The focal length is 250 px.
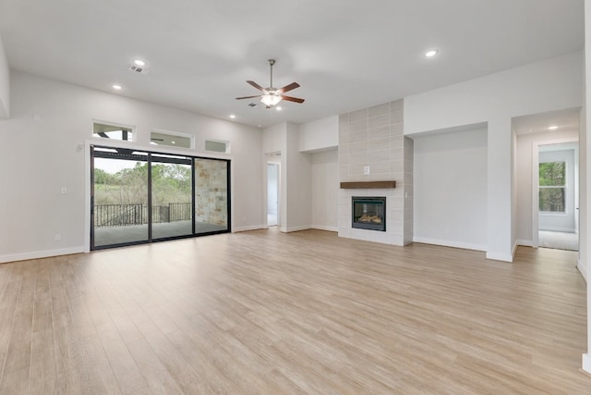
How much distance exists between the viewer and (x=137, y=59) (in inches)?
160

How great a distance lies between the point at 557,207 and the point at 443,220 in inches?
186

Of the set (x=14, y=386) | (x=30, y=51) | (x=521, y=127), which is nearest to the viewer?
(x=14, y=386)

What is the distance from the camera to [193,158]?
6.84 meters

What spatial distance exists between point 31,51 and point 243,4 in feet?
11.8

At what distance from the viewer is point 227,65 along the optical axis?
422 centimetres

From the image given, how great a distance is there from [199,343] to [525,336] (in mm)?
2768

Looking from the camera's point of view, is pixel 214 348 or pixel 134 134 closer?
pixel 214 348

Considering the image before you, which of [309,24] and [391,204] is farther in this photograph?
[391,204]

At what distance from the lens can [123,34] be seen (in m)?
3.42

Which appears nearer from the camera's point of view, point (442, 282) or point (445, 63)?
point (442, 282)

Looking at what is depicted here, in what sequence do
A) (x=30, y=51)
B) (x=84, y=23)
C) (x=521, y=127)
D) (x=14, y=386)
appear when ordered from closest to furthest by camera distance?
(x=14, y=386) → (x=84, y=23) → (x=30, y=51) → (x=521, y=127)

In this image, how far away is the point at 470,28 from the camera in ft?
10.8

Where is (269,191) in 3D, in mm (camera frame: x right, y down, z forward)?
(-1309, -321, 12391)

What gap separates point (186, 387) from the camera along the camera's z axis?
5.15 ft

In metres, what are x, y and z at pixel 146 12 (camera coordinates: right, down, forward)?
(-1.80, -2.23, 3.00)

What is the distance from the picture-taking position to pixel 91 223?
5.25 meters

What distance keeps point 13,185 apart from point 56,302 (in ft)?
10.4

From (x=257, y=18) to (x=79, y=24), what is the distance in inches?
90.9

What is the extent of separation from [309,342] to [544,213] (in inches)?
373

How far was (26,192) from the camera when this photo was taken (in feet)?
14.9

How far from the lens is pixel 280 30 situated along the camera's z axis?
3338 mm

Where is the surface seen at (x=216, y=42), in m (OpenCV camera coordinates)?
(-1.13, -2.23, 3.58)
